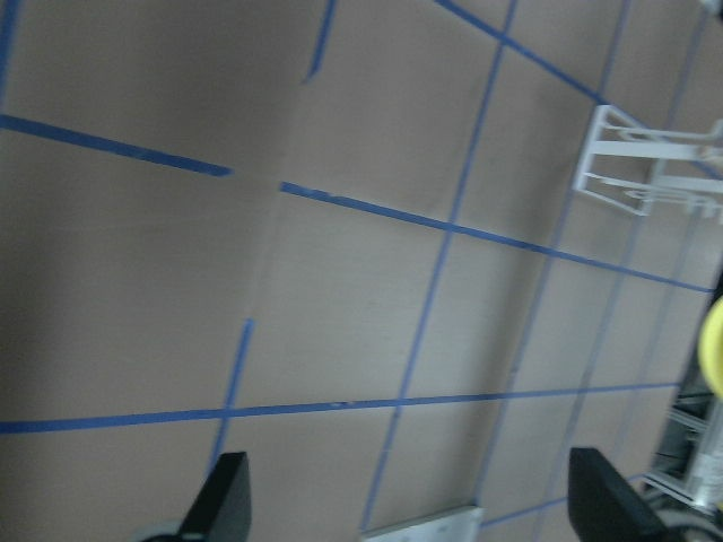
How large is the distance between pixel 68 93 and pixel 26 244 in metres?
0.120

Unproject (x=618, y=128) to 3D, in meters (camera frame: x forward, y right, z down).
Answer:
(0.831, 0.403, -0.230)

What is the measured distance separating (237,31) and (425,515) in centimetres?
69.5

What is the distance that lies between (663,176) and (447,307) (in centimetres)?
49.6

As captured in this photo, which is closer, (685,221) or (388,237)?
(388,237)

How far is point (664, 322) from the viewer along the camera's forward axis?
1140mm

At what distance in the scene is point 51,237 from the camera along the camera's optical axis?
0.411 m

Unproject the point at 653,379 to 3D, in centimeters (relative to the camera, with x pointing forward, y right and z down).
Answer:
(117.7, 65.0, 24.0)

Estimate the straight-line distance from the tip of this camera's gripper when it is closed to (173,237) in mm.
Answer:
369

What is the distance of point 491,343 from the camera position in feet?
2.582

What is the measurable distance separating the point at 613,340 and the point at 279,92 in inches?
32.63

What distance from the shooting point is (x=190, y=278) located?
48.5 cm

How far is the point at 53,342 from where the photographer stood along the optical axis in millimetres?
429

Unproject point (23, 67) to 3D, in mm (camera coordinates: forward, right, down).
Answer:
(376, -247, -149)

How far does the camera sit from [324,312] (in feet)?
1.925

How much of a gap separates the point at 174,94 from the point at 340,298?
0.892ft

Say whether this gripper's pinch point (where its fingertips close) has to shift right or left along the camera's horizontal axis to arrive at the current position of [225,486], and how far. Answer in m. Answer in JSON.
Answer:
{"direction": "left", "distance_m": 0.046}

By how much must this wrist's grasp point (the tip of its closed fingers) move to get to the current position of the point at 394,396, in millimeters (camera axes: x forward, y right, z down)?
(528, 27, 105)

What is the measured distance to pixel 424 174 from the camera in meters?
0.627

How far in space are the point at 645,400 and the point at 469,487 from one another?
22.35 inches

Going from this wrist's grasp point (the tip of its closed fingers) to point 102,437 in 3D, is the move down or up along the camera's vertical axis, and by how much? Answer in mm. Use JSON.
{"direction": "down", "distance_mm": 91}

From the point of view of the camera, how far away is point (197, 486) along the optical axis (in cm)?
54.2

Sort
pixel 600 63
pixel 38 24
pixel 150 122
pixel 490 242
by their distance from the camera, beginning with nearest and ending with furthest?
pixel 38 24 < pixel 150 122 < pixel 490 242 < pixel 600 63

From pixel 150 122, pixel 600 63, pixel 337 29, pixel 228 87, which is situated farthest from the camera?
pixel 600 63

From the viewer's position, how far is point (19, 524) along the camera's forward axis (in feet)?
1.460

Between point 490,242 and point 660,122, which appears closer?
point 490,242

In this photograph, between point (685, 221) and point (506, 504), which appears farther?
point (685, 221)
